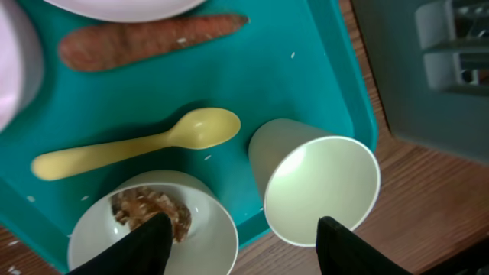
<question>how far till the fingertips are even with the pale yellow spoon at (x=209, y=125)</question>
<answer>10.9 cm</answer>
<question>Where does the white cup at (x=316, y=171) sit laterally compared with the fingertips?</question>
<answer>Right: 5.7 cm</answer>
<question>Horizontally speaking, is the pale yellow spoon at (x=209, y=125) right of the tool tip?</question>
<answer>No</answer>
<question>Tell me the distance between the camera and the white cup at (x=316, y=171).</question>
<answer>19.6 cm</answer>
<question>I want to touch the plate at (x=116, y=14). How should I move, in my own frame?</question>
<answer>Left: 8.1 cm, then up: 7.4 cm, then forward: 10.3 cm</answer>
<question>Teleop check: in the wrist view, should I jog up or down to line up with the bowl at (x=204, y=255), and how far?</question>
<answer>Down: 11.9 cm</answer>
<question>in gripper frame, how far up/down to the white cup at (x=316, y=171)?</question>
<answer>Down: 3.8 cm</answer>
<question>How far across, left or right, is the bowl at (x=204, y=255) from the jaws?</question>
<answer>Left: 3.6 cm</answer>
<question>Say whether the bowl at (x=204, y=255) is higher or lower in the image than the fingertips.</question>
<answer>Lower</answer>
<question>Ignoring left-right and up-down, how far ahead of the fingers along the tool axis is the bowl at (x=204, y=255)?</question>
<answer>8.1 cm</answer>
